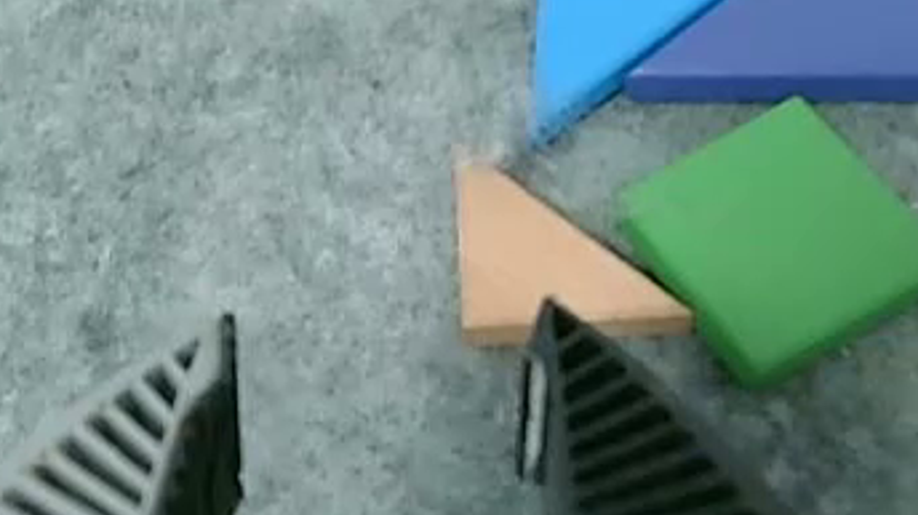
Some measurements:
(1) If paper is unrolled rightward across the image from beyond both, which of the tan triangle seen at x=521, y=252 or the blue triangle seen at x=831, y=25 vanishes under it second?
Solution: the blue triangle
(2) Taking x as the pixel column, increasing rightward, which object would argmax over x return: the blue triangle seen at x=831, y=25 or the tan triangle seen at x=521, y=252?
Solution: the blue triangle
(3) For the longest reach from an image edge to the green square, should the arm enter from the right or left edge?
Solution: left
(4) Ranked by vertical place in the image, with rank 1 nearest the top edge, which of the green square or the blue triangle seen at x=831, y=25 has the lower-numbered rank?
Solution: the blue triangle
